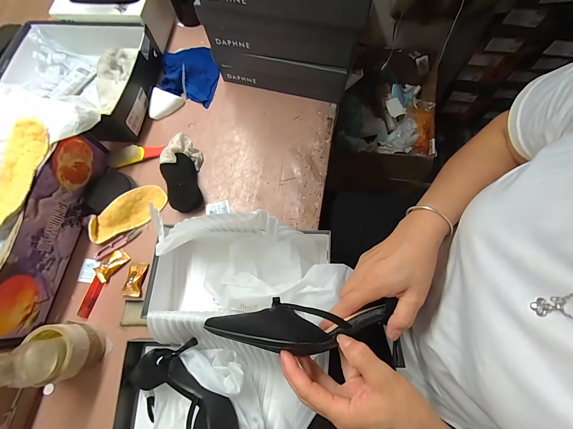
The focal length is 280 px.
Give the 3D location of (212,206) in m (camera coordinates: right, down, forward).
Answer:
(-0.155, -0.018, 0.584)

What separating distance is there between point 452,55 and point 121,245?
48.36 inches

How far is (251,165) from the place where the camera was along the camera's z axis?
1.998ft

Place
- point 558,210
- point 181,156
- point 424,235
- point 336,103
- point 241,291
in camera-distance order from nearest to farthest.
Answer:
point 558,210 < point 424,235 < point 241,291 < point 181,156 < point 336,103

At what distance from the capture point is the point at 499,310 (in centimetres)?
23.6

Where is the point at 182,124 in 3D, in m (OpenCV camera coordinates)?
(-0.242, -0.210, 0.647)

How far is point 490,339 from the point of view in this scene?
23.8cm

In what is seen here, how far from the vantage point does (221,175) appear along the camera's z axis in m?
0.608

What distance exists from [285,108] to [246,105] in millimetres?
93

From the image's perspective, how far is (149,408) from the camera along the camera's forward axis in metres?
0.466

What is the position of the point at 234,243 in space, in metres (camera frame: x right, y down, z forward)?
(-0.098, 0.053, 0.521)

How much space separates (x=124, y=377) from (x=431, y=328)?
0.484 metres

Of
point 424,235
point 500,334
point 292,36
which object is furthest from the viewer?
point 292,36

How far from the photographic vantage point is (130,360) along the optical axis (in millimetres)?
480

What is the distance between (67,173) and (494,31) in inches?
48.06

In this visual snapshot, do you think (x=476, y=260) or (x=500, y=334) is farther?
(x=476, y=260)

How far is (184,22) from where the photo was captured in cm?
73.6

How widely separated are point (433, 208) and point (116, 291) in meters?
0.563

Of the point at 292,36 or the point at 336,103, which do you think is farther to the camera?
the point at 336,103

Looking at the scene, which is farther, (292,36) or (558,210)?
(292,36)

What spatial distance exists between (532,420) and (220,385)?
0.370 metres

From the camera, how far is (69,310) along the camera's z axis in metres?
0.538

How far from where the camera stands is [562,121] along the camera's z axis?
0.775ft
